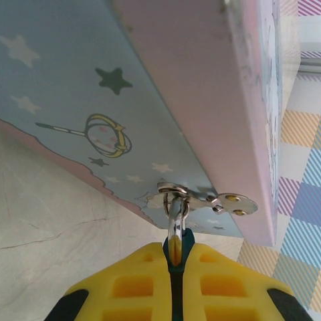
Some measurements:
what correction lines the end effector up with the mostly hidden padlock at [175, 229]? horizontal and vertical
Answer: Left: 1 mm, up: 14 mm
